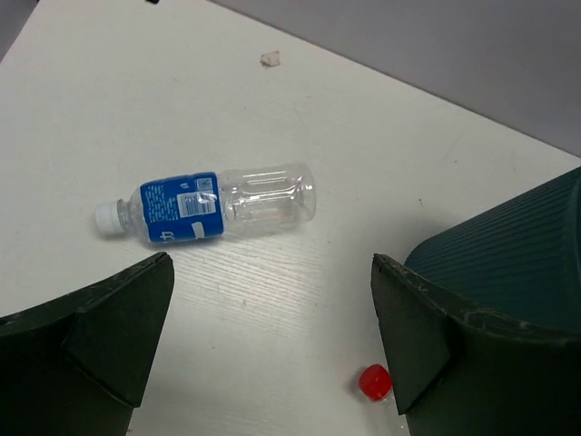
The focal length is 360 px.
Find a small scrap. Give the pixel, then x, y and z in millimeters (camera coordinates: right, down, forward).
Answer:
(270,58), at (-17, -209, 456)

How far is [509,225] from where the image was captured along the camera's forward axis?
10.64 inches

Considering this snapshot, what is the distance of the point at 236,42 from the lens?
45.0 cm

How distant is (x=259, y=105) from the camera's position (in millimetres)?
435

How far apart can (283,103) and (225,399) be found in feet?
1.115

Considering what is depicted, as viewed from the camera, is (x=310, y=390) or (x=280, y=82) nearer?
(x=310, y=390)

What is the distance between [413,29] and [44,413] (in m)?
0.486

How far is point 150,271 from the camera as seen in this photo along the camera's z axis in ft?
0.408

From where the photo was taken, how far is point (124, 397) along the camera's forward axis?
106mm

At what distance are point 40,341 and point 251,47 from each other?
455 millimetres

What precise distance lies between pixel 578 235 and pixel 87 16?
20.13 inches

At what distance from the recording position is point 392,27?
426 millimetres

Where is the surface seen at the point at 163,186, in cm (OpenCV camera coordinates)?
(-10.9, -3.2, 32.3)

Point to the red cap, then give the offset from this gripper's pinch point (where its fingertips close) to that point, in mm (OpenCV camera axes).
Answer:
[375, 382], offset (93, 137, 189)

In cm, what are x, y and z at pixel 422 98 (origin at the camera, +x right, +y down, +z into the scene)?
(19.7, -17.4, 50.2)

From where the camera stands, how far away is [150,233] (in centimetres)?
32.7

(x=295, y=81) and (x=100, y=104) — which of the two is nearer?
(x=100, y=104)

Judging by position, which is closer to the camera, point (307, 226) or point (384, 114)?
point (307, 226)

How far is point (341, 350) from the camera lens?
38.3 centimetres
